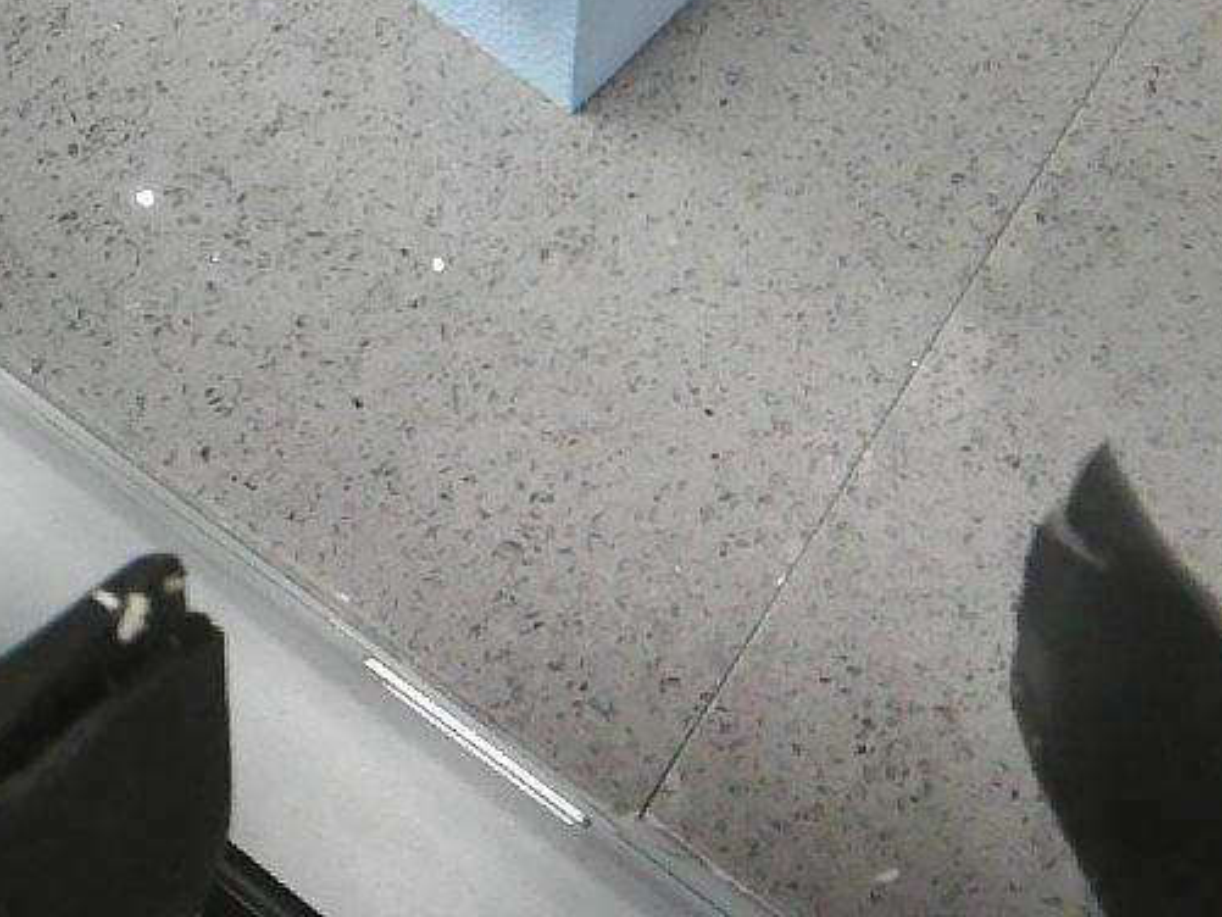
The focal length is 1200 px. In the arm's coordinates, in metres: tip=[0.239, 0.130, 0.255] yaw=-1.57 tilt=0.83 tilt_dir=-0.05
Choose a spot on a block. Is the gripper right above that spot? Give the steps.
Block: pixel (564, 15)
Where the gripper would land: (584, 786)
Offset right in the image ≈ -0.004 m
Offset up in the image ≈ 0.161 m
Image right, in the arm's axes = (cos(yaw), sin(yaw)) = (cos(-1.57), sin(-1.57)) = (0.001, -1.000)
Image up, in the arm's axes = (-sin(yaw), cos(yaw)) = (1.000, 0.001)
Move = offset right × image right + offset up × image up = -0.004 × (0.001, -1.000) + 0.161 × (1.000, 0.001) = (0.161, 0.004) m
Target = tip + move = (0.239, 0.130) + (0.161, 0.004) = (0.400, 0.134) m
Length of the move = √(0.161² + 0.004²) = 0.161 m
Lined up (within 0.02 m)? 0.161 ≥ 0.02, so no
